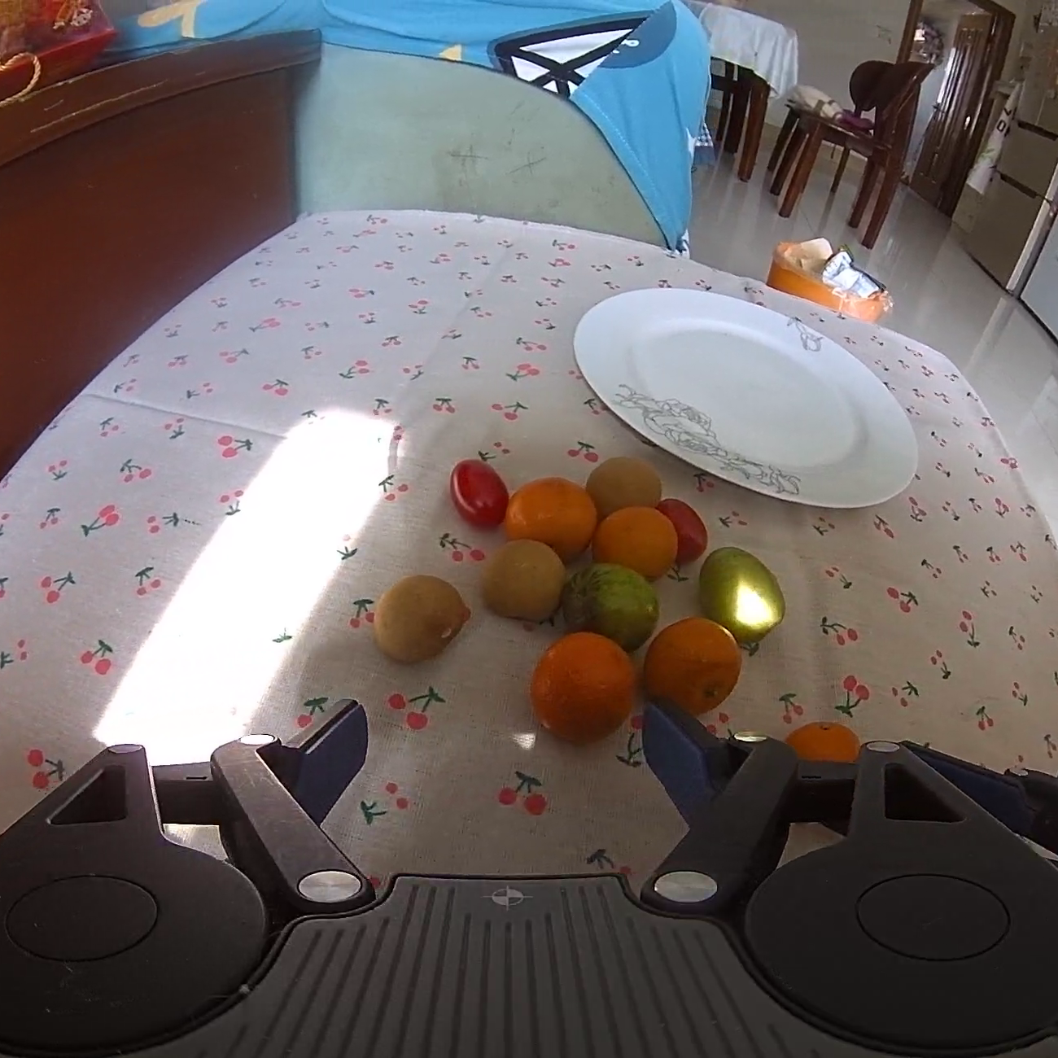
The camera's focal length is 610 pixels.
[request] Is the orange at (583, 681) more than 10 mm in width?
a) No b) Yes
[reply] b
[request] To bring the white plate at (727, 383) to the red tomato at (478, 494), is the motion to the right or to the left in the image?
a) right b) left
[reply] b
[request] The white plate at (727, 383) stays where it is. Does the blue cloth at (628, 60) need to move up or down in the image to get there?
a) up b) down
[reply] b
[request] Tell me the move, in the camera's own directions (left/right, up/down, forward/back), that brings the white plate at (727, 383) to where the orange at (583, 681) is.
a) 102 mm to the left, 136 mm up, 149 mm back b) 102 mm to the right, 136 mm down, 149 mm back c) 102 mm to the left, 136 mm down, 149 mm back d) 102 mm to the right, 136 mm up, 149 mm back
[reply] c
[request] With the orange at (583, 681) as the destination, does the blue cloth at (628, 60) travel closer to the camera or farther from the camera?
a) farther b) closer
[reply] b
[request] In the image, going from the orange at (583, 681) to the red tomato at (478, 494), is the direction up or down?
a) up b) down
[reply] a
